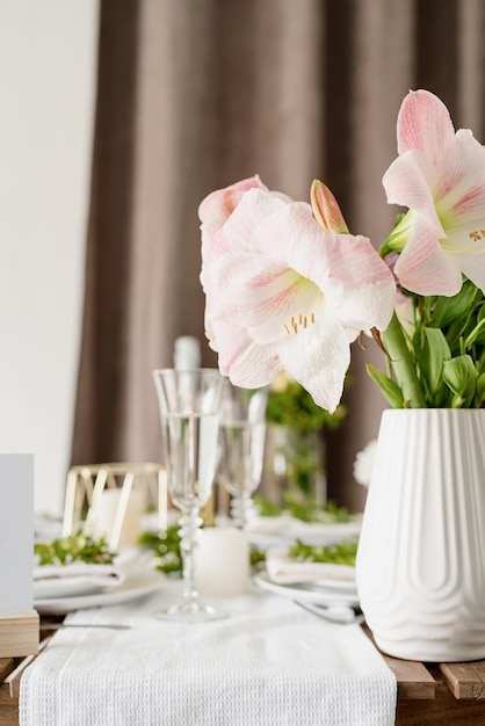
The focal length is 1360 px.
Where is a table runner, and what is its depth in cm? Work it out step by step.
Location: (208, 672)
Endpoints: (23, 675), (389, 672)
Span in pixels = sqrt((389 - 23)^2 + (675 - 672)^2) = 366 px
True span: about 29.0 cm
Depth = focal length * true span / span in pixels = 1360 * 29.0 / 366 = 107.8 cm
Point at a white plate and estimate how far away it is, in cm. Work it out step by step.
Location: (105, 597)
Endpoints: (37, 611), (163, 580)
Span in pixels = sqrt((163 - 37)^2 + (611 - 580)^2) = 130 px
True span: about 12.6 cm
Depth = focal length * true span / span in pixels = 1360 * 12.6 / 130 = 131.8 cm
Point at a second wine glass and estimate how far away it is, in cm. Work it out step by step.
Location: (190, 466)
Endpoints: (188, 371), (190, 622)
Span in pixels = sqrt((190 - 188)^2 + (622 - 371)^2) = 251 px
True span: about 24.2 cm
Depth = focal length * true span / span in pixels = 1360 * 24.2 / 251 = 131.1 cm
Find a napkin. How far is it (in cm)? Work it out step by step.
Location: (74, 579)
Endpoints: (34, 583), (124, 574)
Span in pixels = sqrt((124 - 34)^2 + (583 - 574)^2) = 90 px
True span: about 8.9 cm
Depth = focal length * true span / span in pixels = 1360 * 8.9 / 90 = 134.5 cm
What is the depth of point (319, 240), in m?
1.044
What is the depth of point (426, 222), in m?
1.056
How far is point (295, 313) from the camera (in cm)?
109.6
